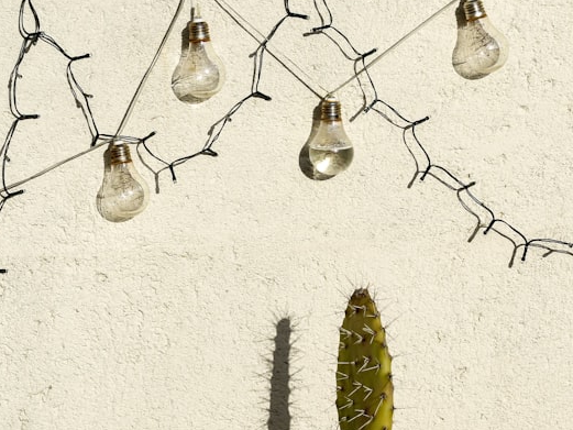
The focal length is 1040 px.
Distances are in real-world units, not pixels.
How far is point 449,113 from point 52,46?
66 centimetres

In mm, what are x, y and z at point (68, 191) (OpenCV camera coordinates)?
(-354, -37, 1718)

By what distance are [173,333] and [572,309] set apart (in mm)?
688

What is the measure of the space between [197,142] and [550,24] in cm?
63

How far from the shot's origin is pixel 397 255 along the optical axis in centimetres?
176

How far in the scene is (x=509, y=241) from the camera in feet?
5.79

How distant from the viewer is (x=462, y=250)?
1.76 meters

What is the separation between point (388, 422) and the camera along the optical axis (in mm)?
1533

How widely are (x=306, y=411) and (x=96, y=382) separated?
36 cm

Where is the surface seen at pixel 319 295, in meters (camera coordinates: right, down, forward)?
(0.06, 0.14, 1.76)

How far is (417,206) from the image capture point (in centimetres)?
176

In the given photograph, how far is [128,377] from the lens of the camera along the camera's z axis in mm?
1740

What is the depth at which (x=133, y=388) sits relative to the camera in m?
1.74

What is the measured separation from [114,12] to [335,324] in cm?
63

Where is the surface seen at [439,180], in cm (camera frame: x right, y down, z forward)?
(26, -6, 176)

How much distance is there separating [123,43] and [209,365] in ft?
1.80

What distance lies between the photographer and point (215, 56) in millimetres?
1693

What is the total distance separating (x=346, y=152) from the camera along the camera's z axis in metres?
1.67
